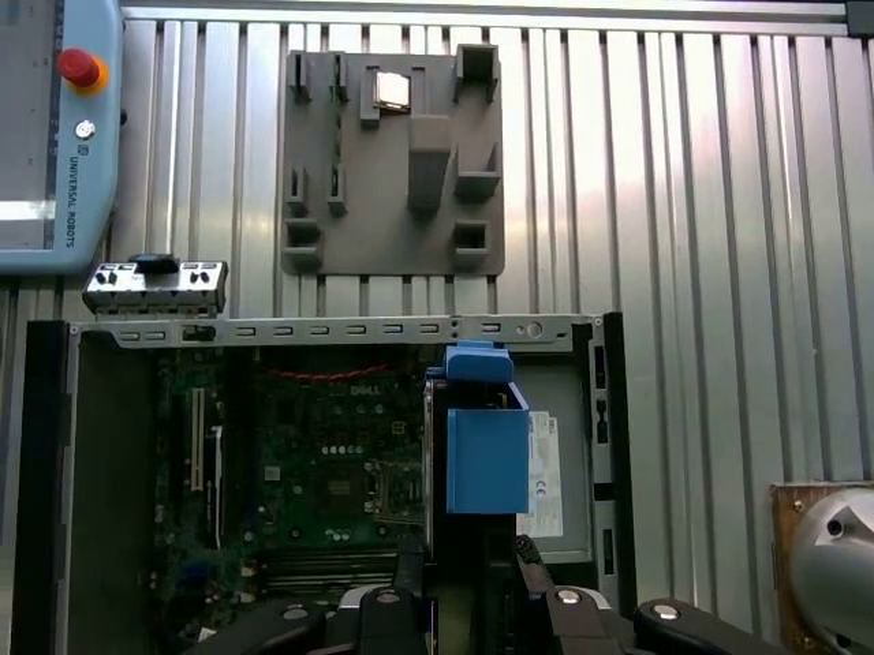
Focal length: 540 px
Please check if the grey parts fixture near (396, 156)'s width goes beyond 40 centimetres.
Nope
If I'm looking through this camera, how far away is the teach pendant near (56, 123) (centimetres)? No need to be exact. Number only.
47
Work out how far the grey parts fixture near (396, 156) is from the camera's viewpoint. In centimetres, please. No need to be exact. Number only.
51
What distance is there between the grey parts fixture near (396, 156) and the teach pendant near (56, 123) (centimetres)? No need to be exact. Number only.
30
